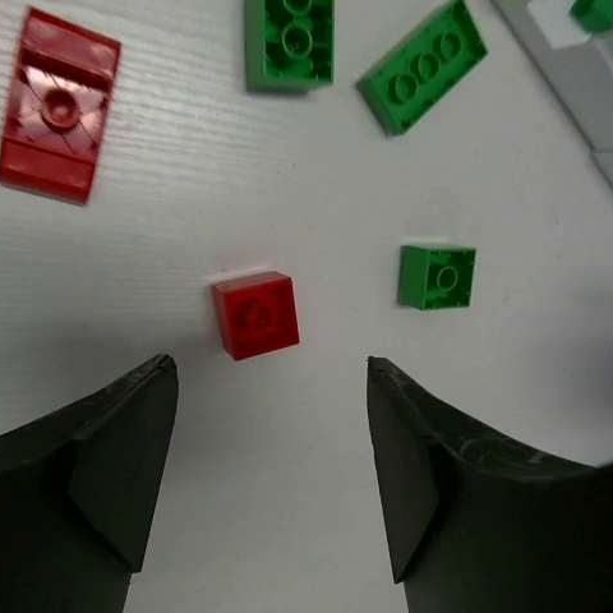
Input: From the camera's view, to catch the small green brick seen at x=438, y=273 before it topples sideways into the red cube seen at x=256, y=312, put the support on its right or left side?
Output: left
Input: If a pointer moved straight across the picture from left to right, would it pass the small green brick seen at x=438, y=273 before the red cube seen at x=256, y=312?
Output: no
